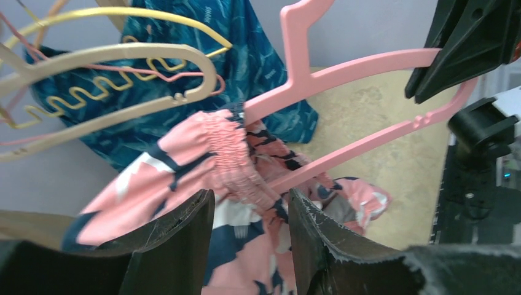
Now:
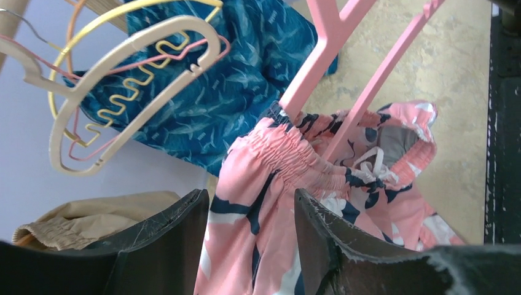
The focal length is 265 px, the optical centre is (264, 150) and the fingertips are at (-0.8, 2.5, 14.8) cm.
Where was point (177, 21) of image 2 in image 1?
[181, 49]
